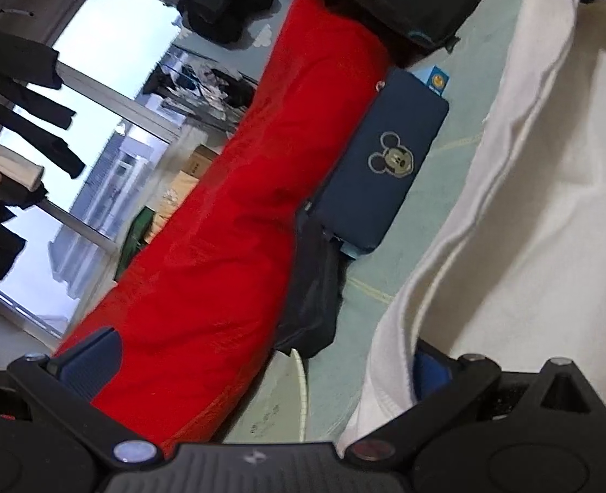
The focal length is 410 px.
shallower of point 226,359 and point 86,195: point 226,359
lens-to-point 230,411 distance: 20 inches
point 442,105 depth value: 16 inches
